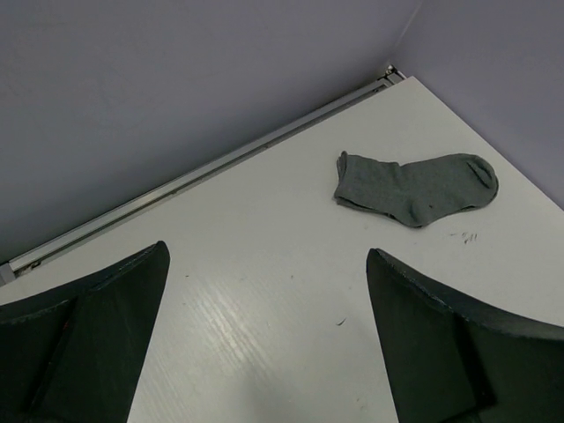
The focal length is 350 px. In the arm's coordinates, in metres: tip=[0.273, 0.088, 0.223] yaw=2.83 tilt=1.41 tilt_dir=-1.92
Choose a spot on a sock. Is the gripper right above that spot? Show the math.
Sock: at (418, 193)
Spot straight below the gripper: (224, 340)
Gap right in the image ≈ 0.231 m
Gap up in the image ≈ 0.190 m
Image right, in the arm's axes = (cos(yaw), sin(yaw)) = (cos(2.83), sin(2.83)) = (-0.952, 0.307)
Image up, in the arm's axes = (-sin(yaw), cos(yaw)) = (-0.307, -0.952)
Move = gap right × image right + gap up × image up = 0.231 × (-0.952, 0.307) + 0.190 × (-0.307, -0.952) = (-0.278, -0.110) m
Goal = tip + move = (0.273, 0.088) + (-0.278, -0.110) = (-0.005, -0.022) m
Length of the move = √((-0.278)² + (-0.110)²) = 0.299 m
Lined up (within 0.02 m)? 0.299 ≥ 0.02, so no
